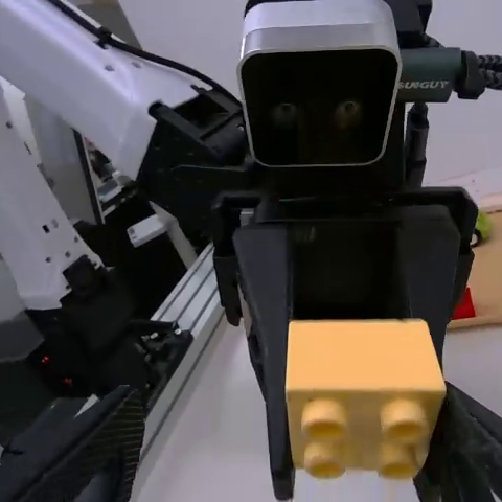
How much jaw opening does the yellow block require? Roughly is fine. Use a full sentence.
Width-wise, the yellow block comes in at 3cm.
